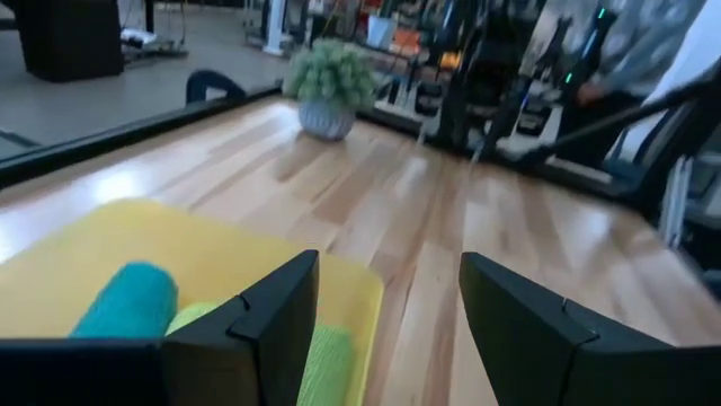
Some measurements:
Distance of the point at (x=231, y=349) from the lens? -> 2in
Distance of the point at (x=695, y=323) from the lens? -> 15in
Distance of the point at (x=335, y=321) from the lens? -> 10in
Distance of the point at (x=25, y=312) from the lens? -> 9in
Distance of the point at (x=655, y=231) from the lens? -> 22in
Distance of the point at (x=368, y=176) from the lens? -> 19in
